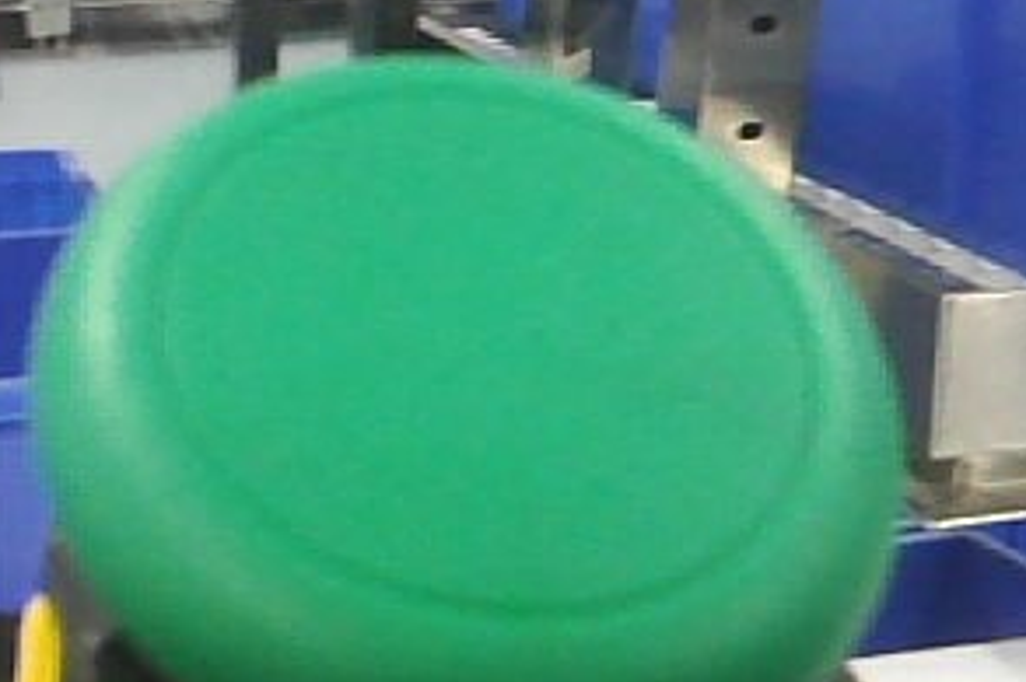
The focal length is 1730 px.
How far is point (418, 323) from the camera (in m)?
0.08
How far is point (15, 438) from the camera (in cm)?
72.9
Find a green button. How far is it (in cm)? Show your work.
Location: (463, 410)
Edge pixels: (38, 347), (893, 518)
Apparent span = sqrt((893 - 38)^2 + (518 - 347)^2) = 872 px
True span ≈ 4.0 cm
Distance from the camera = focal length * true span / apparent span = 1730 * 4.0 / 872 = 7.9 cm
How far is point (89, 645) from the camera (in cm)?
9.2
